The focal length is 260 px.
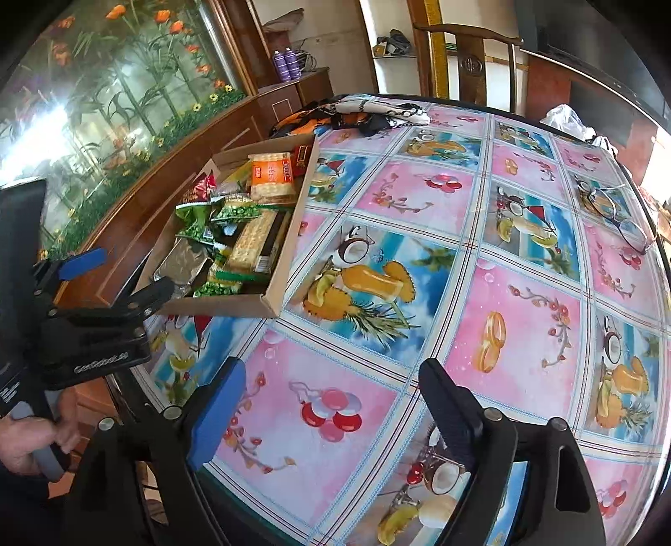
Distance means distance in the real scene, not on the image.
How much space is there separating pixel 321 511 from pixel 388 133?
1.733ft

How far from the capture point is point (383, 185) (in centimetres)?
30.8

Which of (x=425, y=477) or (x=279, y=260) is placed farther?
(x=279, y=260)

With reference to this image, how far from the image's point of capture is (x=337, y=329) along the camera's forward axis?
21.5cm

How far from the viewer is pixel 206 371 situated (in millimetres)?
219

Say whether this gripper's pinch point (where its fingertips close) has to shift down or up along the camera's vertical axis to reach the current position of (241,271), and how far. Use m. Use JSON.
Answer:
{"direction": "up", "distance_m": 0.054}

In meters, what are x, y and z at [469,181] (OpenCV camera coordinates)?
(0.182, -0.142, 0.283)

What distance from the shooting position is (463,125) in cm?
38.4

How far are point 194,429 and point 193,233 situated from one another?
0.247 meters

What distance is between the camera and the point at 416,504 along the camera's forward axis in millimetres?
125

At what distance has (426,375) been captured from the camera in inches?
3.92

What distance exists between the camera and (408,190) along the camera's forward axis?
294mm

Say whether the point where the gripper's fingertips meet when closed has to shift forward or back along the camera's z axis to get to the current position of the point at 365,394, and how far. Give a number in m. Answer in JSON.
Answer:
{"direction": "forward", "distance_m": 0.051}

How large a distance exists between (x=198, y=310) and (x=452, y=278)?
249 millimetres

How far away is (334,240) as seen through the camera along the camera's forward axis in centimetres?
27.2

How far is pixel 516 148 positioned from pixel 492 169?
0.391 feet

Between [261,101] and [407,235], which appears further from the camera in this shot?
[261,101]

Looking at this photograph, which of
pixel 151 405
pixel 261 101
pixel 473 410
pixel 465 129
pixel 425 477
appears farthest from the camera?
pixel 261 101

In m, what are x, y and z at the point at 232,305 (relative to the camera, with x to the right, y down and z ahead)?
(-0.088, 0.014, 0.219)

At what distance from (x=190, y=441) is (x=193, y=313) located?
0.723 feet

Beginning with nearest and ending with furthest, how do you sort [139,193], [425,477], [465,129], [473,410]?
1. [473,410]
2. [425,477]
3. [465,129]
4. [139,193]

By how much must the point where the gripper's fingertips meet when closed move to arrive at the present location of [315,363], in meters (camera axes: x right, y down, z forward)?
(-0.014, 0.023, 0.073)

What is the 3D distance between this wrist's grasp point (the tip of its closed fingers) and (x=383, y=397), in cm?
7.4

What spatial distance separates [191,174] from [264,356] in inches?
42.88

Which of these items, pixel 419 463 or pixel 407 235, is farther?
pixel 407 235

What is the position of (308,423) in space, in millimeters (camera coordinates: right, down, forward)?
(-18, 102, 176)

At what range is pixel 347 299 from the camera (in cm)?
23.0
